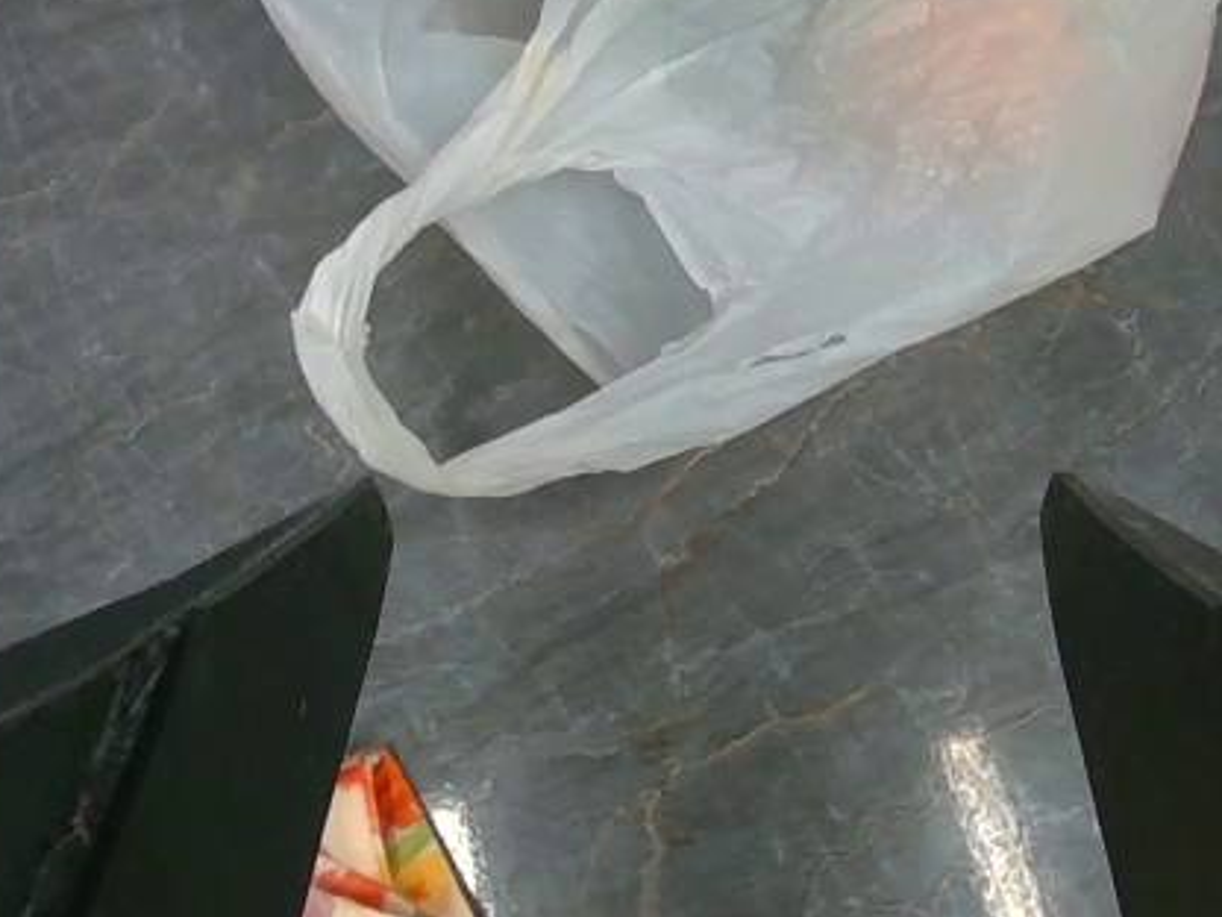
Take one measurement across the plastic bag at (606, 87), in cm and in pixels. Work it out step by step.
Real size ≈ 26.7 cm
Edges: (295, 48), (1172, 160)
Apparent size = √((1172 - 295)² + (160 - 48)²) = 884 px
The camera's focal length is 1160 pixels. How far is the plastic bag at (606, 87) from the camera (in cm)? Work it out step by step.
Distance = focal length · real size / apparent size = 1160 · 26.7 / 884 = 35.0 cm
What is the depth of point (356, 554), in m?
0.137
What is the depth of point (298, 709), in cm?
11.8
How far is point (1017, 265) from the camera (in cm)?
34.4
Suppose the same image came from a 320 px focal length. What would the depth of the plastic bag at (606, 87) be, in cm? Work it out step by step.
Distance = focal length · real size / apparent size = 320 · 26.7 / 884 = 9.7 cm
